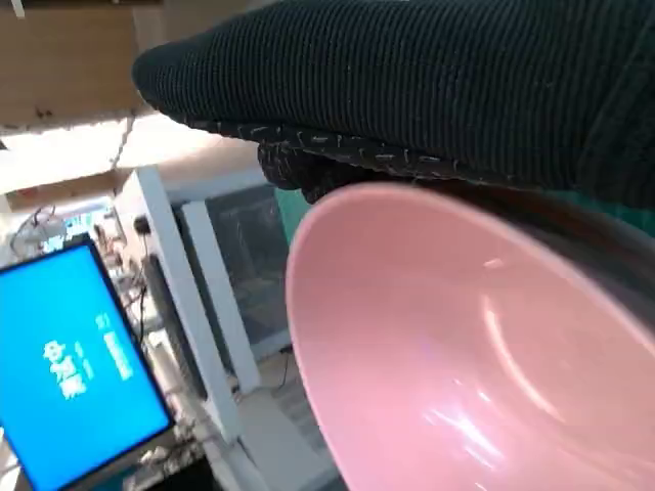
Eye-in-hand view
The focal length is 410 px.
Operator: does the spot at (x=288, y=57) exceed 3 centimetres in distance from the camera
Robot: yes
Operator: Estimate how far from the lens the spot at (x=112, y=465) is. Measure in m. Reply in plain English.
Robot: From where the picture was taken, the spot at (x=112, y=465) is about 0.728 metres away.
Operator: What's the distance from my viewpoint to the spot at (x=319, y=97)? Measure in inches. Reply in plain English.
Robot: The depth of the spot at (x=319, y=97) is 2.6 inches.
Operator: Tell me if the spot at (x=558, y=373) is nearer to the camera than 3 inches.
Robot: no
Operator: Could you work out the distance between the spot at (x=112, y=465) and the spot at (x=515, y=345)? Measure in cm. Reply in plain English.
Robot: As the crow flies, the spot at (x=112, y=465) to the spot at (x=515, y=345) is 82.9 centimetres.
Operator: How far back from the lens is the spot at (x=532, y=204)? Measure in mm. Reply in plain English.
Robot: The distance between the lens and the spot at (x=532, y=204) is 71 millimetres.
